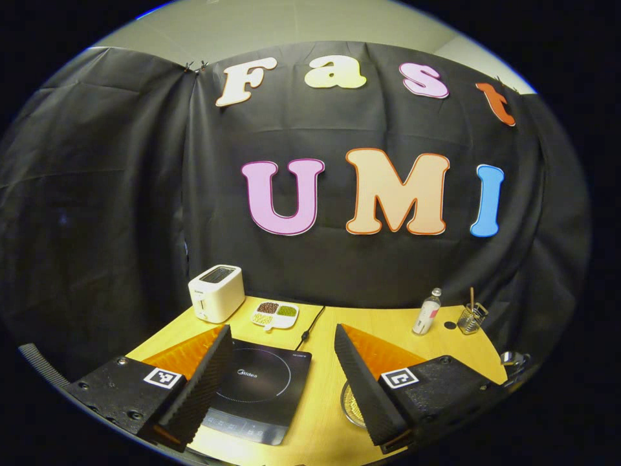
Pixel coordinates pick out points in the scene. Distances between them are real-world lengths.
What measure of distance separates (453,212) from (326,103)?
60.7 cm

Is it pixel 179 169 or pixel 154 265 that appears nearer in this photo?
pixel 154 265

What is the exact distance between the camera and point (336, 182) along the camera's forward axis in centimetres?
64.7

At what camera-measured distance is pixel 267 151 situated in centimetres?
67.5

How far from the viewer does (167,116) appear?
0.613 metres

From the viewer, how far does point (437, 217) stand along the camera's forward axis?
60.0 cm

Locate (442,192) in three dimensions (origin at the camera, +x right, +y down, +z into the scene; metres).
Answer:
(0.449, -0.154, 0.582)

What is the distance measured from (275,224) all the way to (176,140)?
0.642 metres

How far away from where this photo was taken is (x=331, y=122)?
0.610m

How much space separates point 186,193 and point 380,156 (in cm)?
77.6

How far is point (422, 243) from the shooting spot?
63.6cm

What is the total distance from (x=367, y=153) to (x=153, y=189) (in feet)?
2.657

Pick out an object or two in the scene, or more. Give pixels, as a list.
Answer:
- stick (472,296)
- yellow wooden worktop (323,414)

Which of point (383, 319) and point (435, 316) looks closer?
point (435, 316)

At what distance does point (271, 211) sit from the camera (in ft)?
2.350

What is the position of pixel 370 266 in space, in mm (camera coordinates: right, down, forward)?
(210, 131, 689)

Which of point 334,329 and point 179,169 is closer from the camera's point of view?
point 334,329

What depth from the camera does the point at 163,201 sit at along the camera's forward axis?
2.300 feet
